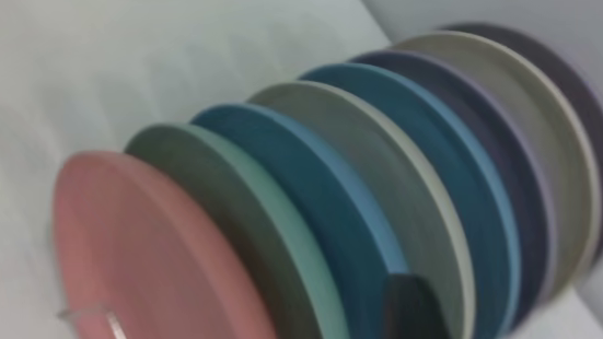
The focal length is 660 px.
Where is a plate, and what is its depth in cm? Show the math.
Location: (406, 186)
Endpoints: (298, 81), (474, 294)
Span in the image = sqrt((474 - 298)**2 + (294 - 81)**2) = 276 px
Real span ~ 12.9 cm
Distance from the camera = focal length * real span / span in the image = 660 * 12.9 / 276 = 30.8 cm
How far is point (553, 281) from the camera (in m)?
0.356
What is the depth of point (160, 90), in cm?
49.2
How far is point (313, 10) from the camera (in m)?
0.579
